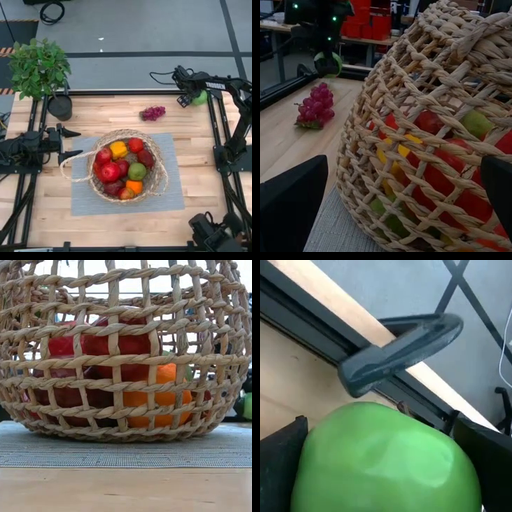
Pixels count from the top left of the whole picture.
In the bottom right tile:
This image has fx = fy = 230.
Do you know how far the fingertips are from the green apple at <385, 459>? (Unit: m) approximately 0.035 m
